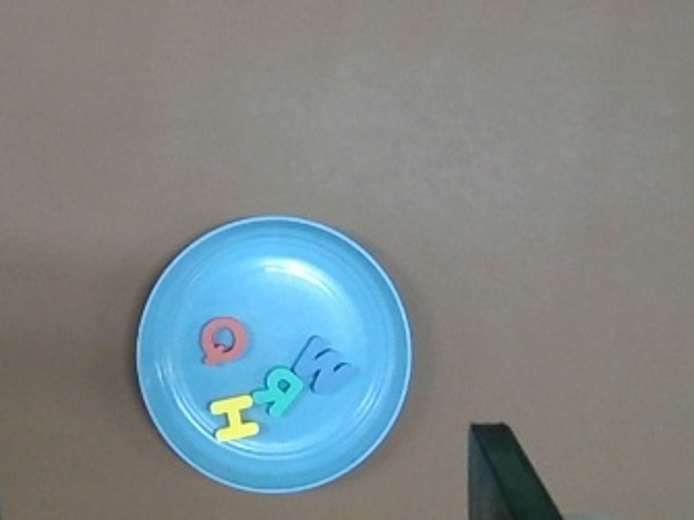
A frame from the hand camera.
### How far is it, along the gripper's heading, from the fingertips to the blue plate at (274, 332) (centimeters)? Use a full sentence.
For the fingertips to be even with the blue plate at (274, 332), the arm must advance 41.6cm.

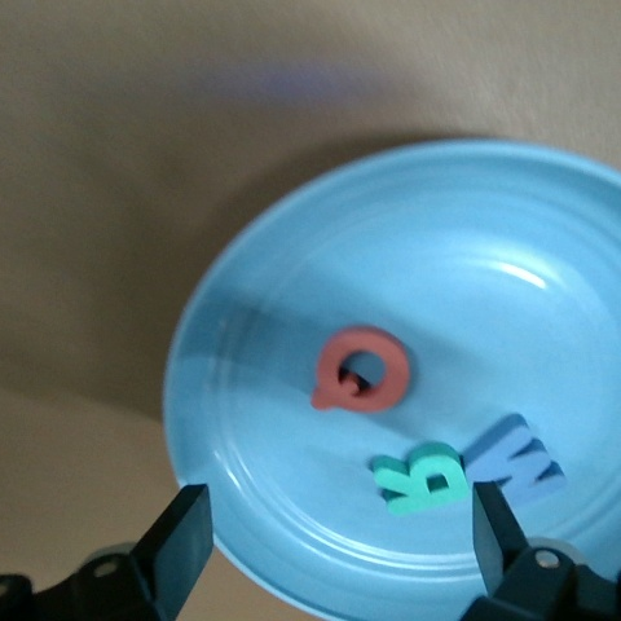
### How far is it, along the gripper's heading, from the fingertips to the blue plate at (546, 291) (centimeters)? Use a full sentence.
For the fingertips to be even with the blue plate at (546, 291), the arm must advance 1.1cm.

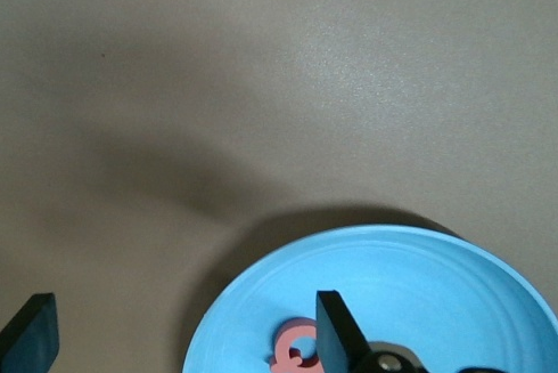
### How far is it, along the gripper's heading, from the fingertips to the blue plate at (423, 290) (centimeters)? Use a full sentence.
For the fingertips to be even with the blue plate at (423, 290), the arm must advance 6.0cm.

